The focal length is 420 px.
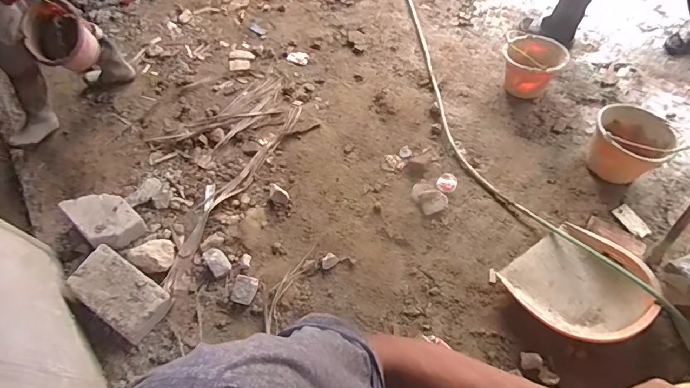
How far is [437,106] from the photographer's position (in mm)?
2044

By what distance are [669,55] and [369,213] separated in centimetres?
171.7

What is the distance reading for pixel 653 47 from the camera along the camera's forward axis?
7.057ft

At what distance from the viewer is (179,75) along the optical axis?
7.504ft

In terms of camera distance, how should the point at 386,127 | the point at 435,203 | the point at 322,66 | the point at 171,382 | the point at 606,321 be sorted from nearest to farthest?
1. the point at 171,382
2. the point at 606,321
3. the point at 435,203
4. the point at 386,127
5. the point at 322,66

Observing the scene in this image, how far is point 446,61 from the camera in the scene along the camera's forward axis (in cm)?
222.5

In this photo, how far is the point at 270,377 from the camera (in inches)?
9.84

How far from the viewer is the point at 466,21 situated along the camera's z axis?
242.9cm

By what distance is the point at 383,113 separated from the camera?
205.7 centimetres

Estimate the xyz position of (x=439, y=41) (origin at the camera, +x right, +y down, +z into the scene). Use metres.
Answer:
(0.519, -0.837, 2.324)

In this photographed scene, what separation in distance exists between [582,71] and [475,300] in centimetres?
138.9

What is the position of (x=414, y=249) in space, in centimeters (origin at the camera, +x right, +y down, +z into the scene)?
(27.5, 22.2, 167.4)

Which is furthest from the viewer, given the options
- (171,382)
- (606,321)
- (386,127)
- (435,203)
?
(386,127)

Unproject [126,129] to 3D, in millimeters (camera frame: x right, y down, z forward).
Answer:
(-1083, -318, 2098)

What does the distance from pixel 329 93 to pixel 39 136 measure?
4.775ft

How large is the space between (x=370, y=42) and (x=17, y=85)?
1.677 meters

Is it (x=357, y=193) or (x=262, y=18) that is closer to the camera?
(x=357, y=193)

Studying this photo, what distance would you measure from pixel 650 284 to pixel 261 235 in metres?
1.394

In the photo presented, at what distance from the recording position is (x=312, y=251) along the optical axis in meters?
1.711

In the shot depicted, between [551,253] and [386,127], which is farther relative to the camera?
[386,127]

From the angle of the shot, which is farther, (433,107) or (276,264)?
(433,107)

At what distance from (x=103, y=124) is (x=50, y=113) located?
0.236 metres

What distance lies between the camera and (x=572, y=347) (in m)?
1.376
